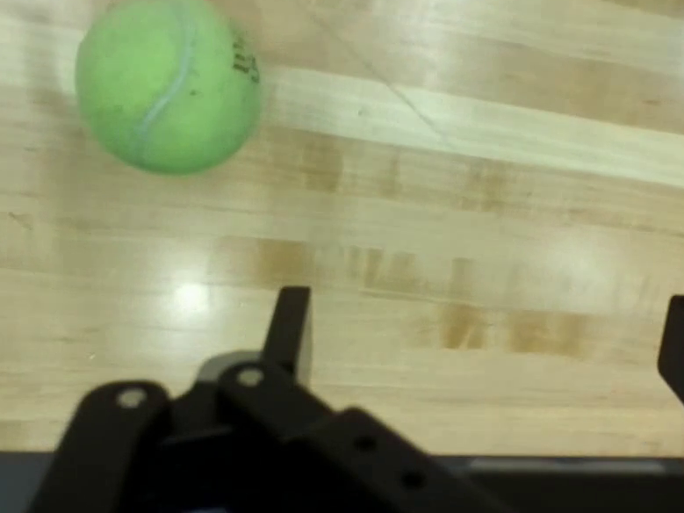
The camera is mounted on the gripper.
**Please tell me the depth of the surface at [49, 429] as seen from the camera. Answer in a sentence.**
Relative to the camera, the surface at [49, 429] sits at a depth of 320 mm.

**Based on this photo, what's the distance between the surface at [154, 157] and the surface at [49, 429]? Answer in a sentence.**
The surface at [49, 429] lies at a distance from the surface at [154, 157] of about 169 mm.

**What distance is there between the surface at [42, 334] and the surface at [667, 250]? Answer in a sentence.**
In the real scene, the surface at [42, 334] and the surface at [667, 250] are separated by 321 mm, point to point.

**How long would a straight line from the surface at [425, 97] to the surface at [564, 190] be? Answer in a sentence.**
Between the surface at [425, 97] and the surface at [564, 190], the distance is 89 mm.

